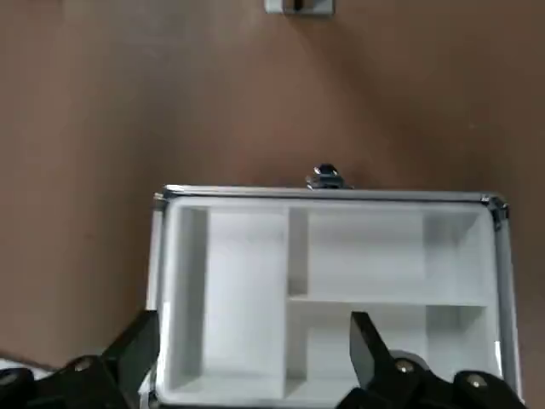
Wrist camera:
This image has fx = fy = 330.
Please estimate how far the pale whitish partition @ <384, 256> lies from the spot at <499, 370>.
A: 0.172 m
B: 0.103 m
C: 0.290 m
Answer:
B: 0.103 m
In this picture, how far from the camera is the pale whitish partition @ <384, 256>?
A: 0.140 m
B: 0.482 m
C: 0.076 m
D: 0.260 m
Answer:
D: 0.260 m
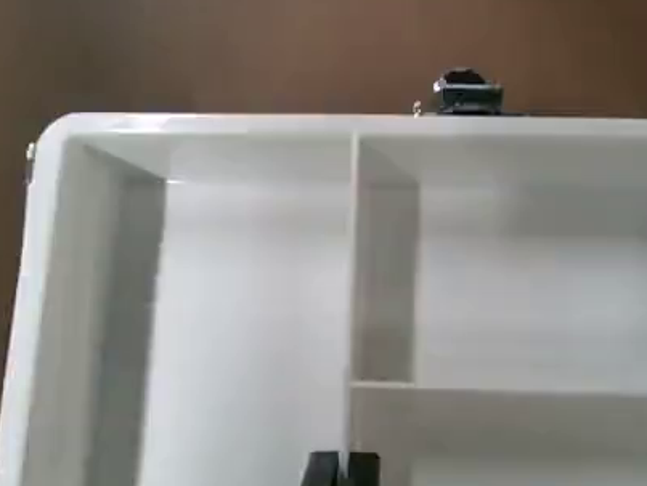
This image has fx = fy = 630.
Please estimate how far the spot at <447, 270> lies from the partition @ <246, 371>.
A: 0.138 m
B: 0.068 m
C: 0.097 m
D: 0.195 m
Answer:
B: 0.068 m
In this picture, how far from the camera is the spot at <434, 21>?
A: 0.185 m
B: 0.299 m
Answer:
B: 0.299 m
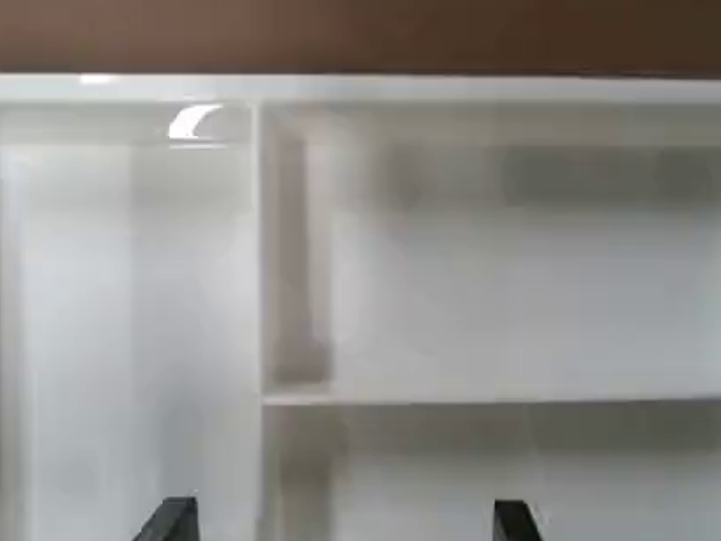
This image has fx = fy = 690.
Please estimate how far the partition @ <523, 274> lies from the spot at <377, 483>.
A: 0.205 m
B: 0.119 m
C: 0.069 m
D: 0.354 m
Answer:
C: 0.069 m
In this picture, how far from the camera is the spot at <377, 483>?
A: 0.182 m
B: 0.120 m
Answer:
A: 0.182 m
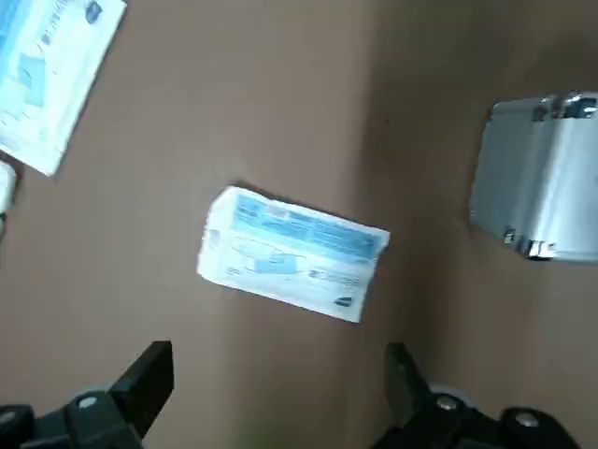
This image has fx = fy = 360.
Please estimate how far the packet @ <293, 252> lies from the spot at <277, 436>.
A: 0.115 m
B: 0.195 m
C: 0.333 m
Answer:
C: 0.333 m
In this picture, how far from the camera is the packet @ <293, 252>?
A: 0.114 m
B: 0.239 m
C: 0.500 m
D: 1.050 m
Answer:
C: 0.500 m
